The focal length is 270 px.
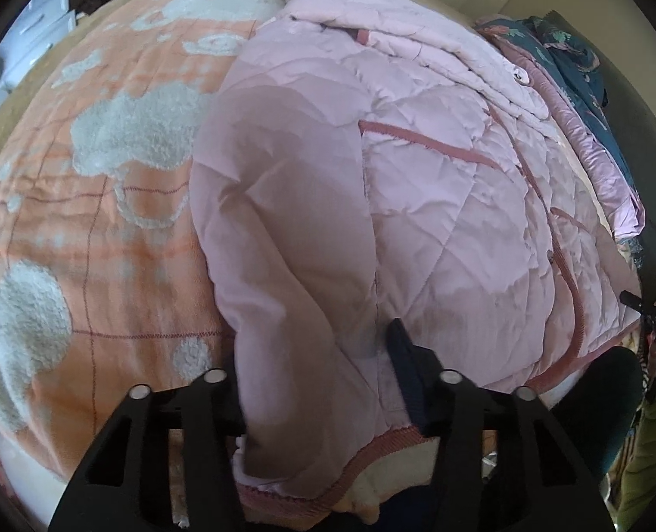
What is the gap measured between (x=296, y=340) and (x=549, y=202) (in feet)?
0.94

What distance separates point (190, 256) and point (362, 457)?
0.427 feet

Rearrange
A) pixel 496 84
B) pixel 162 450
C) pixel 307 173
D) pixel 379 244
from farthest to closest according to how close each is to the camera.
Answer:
pixel 496 84, pixel 379 244, pixel 307 173, pixel 162 450

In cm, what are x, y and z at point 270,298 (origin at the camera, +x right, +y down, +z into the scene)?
(-1.9, 1.0, 8.5)

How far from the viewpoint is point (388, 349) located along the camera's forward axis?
0.353 feet

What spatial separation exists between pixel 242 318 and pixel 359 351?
0.06m

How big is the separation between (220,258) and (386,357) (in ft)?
0.29

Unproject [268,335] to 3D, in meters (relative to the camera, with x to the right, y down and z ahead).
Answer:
(-0.018, 0.022, 0.079)

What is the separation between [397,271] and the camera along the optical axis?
13.1cm

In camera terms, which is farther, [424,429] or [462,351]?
[462,351]

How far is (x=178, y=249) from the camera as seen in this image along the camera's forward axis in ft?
0.35

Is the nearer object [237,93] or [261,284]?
[261,284]

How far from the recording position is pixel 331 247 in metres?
0.11

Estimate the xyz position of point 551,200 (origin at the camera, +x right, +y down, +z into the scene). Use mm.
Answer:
(247, -71, 208)

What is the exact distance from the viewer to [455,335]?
0.13 meters

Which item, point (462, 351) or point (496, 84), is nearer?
point (462, 351)

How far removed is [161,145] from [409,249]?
155 millimetres

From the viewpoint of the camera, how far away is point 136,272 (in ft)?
0.32

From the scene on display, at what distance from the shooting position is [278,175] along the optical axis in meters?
0.10

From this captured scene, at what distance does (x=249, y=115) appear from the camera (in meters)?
0.11

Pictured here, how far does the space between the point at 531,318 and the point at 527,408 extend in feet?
0.42

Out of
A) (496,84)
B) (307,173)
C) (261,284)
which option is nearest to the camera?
(261,284)

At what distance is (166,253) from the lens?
0.11 meters
